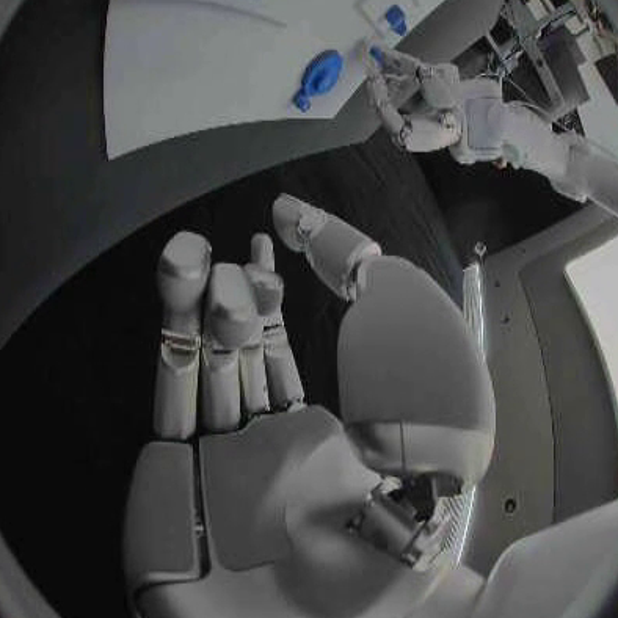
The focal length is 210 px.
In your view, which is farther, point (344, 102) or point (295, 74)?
point (344, 102)

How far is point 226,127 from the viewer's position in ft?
0.65

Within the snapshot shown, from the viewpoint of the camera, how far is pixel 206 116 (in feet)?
0.51

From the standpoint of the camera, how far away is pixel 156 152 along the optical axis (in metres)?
0.15

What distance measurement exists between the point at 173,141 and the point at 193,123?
28mm

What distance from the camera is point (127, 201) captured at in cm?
16.6

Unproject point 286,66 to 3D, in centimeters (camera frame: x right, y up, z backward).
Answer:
(-2.4, 20.5, -16.3)

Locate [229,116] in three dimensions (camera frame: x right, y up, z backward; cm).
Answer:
(-8.7, 16.6, -18.0)

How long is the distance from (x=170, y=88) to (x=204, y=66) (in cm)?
3.0

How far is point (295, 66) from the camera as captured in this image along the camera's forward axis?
0.17 meters

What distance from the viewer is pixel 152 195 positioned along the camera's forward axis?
19.5cm

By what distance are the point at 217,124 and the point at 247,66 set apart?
0.06 meters

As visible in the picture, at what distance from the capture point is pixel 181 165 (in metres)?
0.20

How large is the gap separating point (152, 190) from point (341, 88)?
309mm

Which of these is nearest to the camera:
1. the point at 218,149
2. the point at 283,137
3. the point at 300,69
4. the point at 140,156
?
the point at 140,156

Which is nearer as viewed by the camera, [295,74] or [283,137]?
[295,74]

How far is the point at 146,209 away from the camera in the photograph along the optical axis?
0.20 m

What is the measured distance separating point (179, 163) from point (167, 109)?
83 mm

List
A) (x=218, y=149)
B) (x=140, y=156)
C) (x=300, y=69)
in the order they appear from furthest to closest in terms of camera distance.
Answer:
(x=218, y=149)
(x=300, y=69)
(x=140, y=156)

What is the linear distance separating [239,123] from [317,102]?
15.0cm

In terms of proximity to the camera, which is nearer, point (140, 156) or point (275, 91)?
point (140, 156)

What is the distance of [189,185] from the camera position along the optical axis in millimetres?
240

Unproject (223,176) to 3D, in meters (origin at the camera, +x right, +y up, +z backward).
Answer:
(-0.135, 0.165, -0.288)
